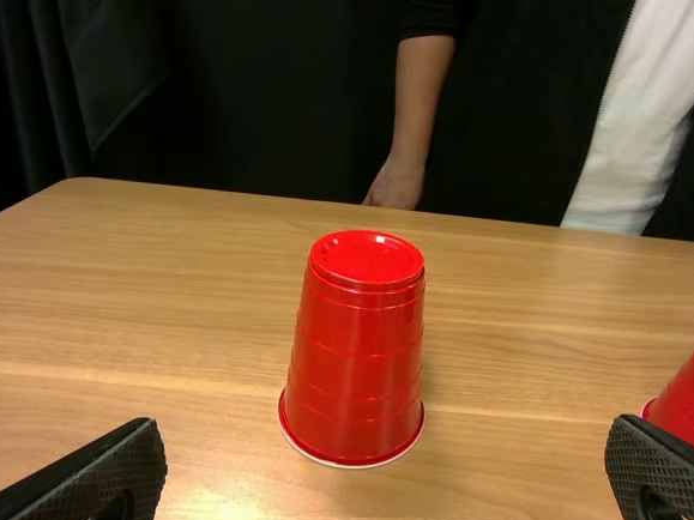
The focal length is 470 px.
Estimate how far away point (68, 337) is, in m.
0.33
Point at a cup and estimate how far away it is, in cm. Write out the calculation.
Position in the image: (350, 410)
Edges: (351, 230), (351, 466)
Size in the image = 466 - 230 = 236 px
True size: about 13.4 cm
Distance from the camera = focal length * true size / size in the image = 470 * 13.4 / 236 = 26.7 cm
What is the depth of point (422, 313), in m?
0.26
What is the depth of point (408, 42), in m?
0.60
